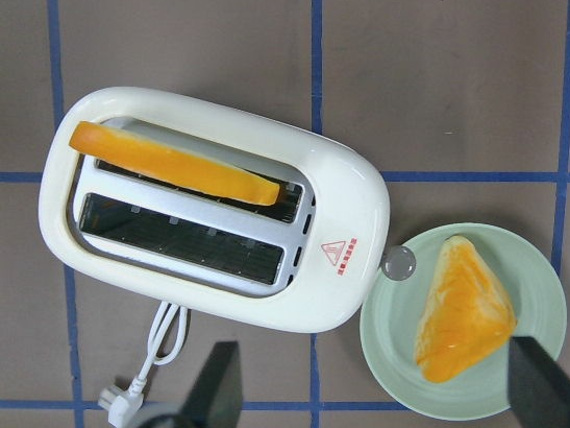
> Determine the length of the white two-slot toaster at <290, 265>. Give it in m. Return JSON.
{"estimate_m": 0.219}
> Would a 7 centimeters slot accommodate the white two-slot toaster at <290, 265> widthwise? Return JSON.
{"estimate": false}
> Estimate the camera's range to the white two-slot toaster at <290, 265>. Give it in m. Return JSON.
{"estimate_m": 0.312}
